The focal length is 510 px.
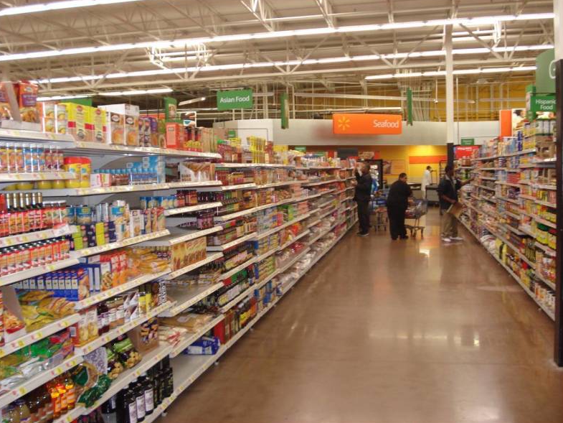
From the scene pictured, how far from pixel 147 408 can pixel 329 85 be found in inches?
875

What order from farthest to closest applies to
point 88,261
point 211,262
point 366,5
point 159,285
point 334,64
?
point 334,64, point 366,5, point 211,262, point 159,285, point 88,261

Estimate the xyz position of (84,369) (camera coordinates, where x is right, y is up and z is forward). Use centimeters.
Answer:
(-119, -95, 307)

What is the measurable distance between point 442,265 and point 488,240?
6.34 ft

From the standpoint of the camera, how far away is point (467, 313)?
21.0ft

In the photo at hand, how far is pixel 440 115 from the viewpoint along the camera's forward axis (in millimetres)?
26124

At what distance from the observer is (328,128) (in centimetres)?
2073

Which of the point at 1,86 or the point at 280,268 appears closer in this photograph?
the point at 1,86

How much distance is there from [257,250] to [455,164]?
1258 centimetres

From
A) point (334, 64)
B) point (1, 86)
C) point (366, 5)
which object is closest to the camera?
point (1, 86)

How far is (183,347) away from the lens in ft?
13.7

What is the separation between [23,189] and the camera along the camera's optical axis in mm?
2951

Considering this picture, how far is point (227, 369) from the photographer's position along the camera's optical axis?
4714 mm

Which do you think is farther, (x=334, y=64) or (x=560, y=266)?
(x=334, y=64)

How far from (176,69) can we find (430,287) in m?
12.7

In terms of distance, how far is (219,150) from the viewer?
5.42 meters

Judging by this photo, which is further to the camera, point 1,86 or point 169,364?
point 169,364

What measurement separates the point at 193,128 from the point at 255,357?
7.58ft

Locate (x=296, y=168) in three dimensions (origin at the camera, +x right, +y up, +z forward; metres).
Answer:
(0.28, 0.81, 9.51)

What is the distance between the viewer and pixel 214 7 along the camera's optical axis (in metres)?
13.4

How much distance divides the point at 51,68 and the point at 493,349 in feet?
63.7

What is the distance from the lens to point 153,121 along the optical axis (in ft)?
13.3

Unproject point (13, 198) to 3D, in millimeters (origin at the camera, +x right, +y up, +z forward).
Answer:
(-1406, 68, 2661)
